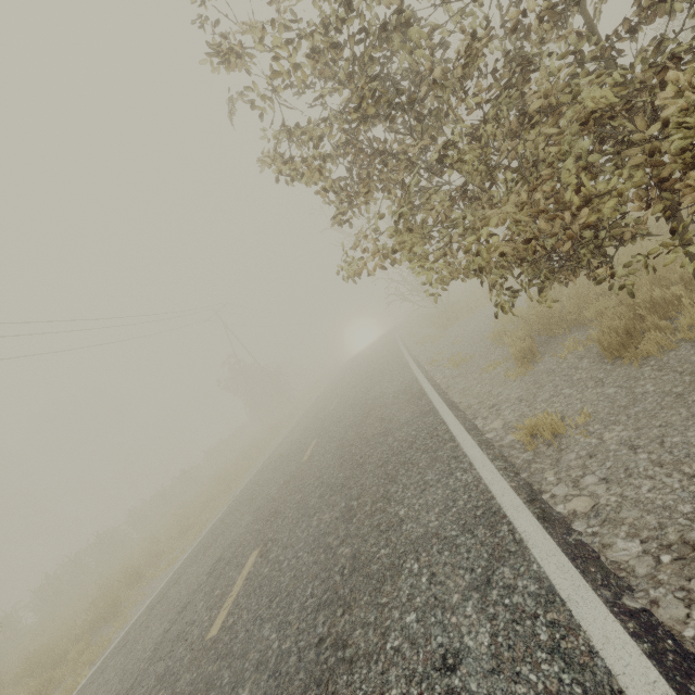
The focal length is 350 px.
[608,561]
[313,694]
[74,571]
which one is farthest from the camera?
[74,571]

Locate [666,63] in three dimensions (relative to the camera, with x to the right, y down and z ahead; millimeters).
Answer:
(2558, -2279, 2789)

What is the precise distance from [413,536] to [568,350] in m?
3.73

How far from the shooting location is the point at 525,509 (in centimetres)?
280

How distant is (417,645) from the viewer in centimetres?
226

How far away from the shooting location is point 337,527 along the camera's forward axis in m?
4.42

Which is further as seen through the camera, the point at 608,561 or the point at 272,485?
the point at 272,485

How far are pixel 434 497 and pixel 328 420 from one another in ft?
27.4

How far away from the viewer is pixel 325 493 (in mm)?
5754

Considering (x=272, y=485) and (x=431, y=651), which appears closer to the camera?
(x=431, y=651)

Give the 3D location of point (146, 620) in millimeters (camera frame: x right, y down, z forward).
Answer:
(-3544, 4805, 6113)

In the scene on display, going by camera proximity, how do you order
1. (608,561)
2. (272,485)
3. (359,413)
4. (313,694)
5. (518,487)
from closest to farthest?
(608,561) < (313,694) < (518,487) < (272,485) < (359,413)

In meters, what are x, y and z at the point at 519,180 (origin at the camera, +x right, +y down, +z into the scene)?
(1.56, -1.51, 3.16)

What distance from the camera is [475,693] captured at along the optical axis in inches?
71.7

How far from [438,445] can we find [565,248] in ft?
9.74

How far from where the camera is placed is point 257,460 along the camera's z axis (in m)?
16.7

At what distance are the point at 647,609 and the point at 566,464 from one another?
147cm

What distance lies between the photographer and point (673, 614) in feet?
5.69

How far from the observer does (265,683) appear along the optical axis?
9.08 ft

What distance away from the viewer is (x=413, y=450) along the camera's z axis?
5.18m

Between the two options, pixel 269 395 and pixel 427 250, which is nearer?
pixel 427 250
